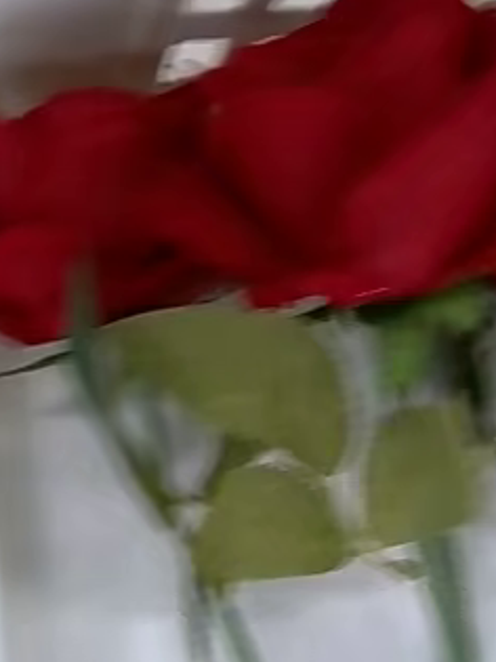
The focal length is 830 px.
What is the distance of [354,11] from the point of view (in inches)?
8.51

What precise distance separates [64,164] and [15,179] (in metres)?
0.014

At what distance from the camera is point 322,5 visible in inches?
9.10

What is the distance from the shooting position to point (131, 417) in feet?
0.866

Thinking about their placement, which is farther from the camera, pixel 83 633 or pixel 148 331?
pixel 83 633

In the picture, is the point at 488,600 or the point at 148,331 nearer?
the point at 148,331

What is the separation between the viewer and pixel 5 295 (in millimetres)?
213

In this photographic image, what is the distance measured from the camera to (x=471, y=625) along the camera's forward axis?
28.7 centimetres

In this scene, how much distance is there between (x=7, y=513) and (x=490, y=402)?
163mm

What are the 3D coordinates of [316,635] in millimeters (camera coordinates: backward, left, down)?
(-278, -22, 102)

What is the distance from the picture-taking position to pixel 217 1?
8.80 inches

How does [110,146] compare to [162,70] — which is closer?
[110,146]

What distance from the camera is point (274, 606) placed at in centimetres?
27.6

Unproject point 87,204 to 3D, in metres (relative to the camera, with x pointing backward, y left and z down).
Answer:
(-0.209, 0.041, -0.032)

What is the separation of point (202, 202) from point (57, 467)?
10.9cm

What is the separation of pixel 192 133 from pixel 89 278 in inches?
1.79

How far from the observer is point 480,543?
0.296 metres

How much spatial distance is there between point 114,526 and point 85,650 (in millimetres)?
41

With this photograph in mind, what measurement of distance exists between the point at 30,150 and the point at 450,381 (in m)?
0.157

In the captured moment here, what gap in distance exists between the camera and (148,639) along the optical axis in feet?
0.871

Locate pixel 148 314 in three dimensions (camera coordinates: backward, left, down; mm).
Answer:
(-215, 26, -4)
